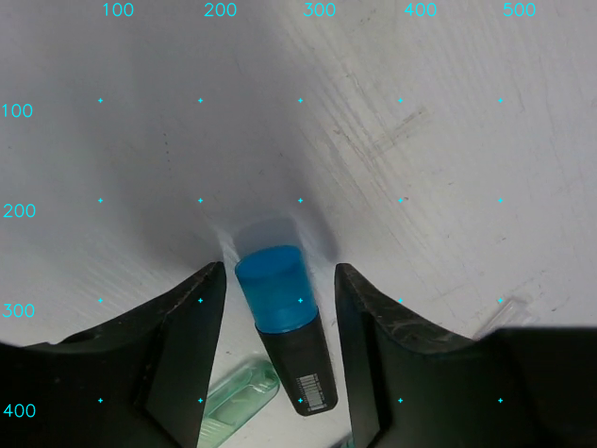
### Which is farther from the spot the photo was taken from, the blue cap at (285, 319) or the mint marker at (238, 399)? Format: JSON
{"estimate": "mint marker"}

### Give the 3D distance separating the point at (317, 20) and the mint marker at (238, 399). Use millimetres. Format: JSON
{"estimate_mm": 169}

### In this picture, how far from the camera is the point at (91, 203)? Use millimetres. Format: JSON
{"estimate_mm": 127}

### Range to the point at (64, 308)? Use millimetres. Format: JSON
{"estimate_mm": 148}

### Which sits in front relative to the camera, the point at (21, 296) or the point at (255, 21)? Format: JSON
{"estimate": "point at (255, 21)"}

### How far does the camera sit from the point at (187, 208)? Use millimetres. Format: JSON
{"estimate_mm": 133}

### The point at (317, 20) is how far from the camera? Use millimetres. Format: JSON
{"estimate_mm": 108}

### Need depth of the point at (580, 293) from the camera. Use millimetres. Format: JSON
{"estimate_mm": 190}

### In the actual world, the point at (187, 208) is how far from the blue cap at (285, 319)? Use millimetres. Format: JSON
{"estimate_mm": 56}

